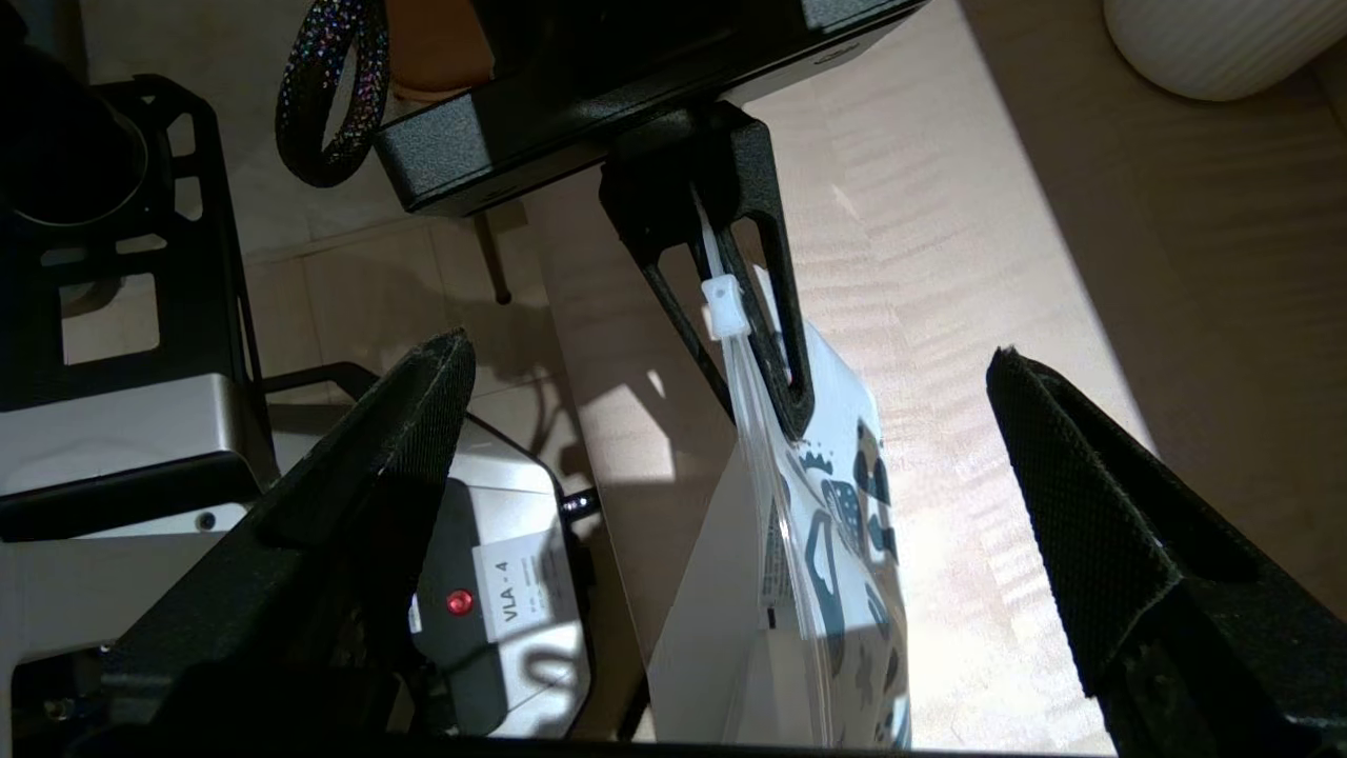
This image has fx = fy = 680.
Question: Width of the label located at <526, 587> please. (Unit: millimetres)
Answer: 100 mm

